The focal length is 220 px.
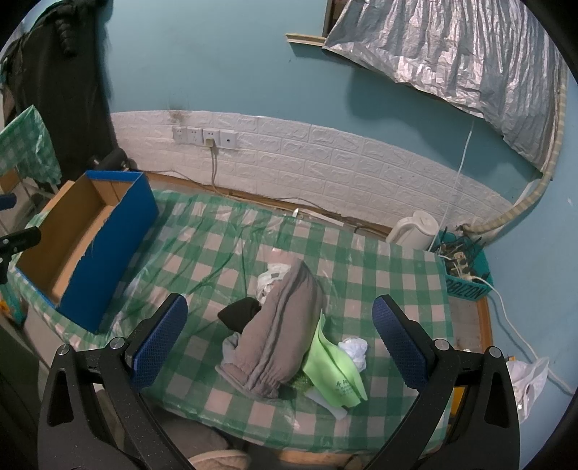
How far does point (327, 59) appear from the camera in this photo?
525 mm

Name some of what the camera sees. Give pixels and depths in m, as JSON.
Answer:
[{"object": "long grey-brown sock", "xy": [280, 325], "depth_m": 0.257}, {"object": "lime green cloth", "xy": [334, 372], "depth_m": 0.244}, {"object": "green checked tablecloth", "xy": [379, 275], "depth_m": 0.399}, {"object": "white kettle", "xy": [415, 226], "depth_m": 0.675}, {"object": "black sock", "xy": [240, 313], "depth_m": 0.291}]

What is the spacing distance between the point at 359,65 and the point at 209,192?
0.86 m

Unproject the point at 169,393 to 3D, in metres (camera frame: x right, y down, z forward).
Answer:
(-0.152, 0.219, 0.221)

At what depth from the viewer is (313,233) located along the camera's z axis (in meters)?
0.44

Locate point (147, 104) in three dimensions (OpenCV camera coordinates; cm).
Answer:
(-61.4, -60.4, 77.5)

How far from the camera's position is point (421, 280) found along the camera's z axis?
0.38m

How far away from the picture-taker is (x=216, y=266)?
386 millimetres

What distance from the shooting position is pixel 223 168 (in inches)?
37.87

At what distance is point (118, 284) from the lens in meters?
0.33

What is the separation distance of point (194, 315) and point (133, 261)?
0.558 feet

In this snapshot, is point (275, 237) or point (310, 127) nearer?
point (275, 237)

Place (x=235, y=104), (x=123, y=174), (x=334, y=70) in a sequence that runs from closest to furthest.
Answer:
(x=123, y=174), (x=334, y=70), (x=235, y=104)

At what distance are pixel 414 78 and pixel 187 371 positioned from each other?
0.83 meters

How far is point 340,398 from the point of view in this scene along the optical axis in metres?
0.23

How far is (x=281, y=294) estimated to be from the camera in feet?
0.92

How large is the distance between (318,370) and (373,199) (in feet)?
2.52

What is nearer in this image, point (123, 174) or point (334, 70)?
point (123, 174)
